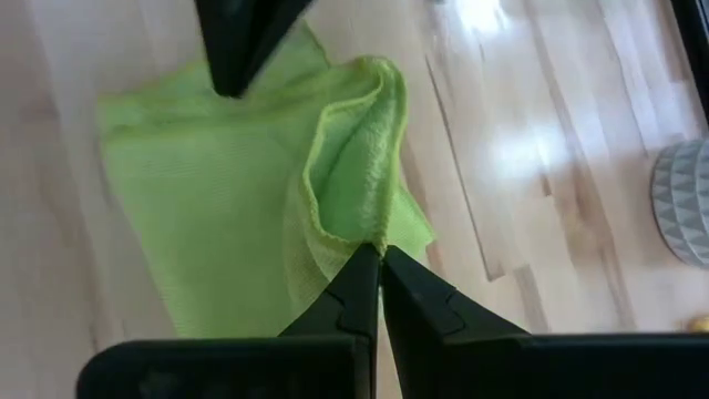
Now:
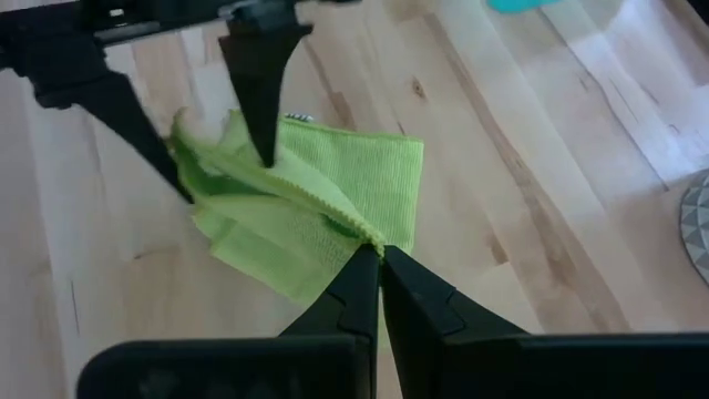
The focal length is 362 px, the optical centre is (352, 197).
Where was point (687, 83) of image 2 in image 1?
[665, 76]
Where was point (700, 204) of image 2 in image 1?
[675, 170]
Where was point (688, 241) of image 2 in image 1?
[657, 197]
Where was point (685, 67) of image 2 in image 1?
[666, 62]
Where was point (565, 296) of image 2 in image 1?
[585, 230]
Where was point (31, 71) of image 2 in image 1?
moved
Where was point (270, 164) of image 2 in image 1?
moved
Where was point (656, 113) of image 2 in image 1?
[647, 94]
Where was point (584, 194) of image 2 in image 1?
[602, 148]
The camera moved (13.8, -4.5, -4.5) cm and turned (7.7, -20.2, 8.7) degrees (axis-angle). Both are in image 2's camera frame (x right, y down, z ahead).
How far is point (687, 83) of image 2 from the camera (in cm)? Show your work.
Same point in image 1: (665, 76)
Lens distortion: small
Without the rotation = (665, 76) rotated by (-7.7, 20.2, -8.7) degrees = (932, 4)
Disparity in x = 932 − 687 = 245 px
Pixels from centre = 932 − 352 = 580 px
Depth = (focal length × move right − pixels from centre × move ahead) / disparity = (362 × 13.8 − 580 × (-4.5)) / 245 = (4995.6 − (-2610)) / 245 = 7605.6 / 245 = 31.0 cm
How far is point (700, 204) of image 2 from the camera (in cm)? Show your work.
Same point in image 1: (675, 170)
Lens distortion: small
Without the rotation = (675, 170) rotated by (-7.7, 20.2, -8.7) degrees = (1010, 129)
Disparity in x = 1010 − 700 = 310 px
Pixels from centre = 1010 − 352 = 658 px
Depth = (focal length × move right − pixels from centre × move ahead) / disparity = (362 × 13.8 − 658 × (-4.5)) / 310 = (4995.6 − (-2961)) / 310 = 7956.6 / 310 = 25.7 cm
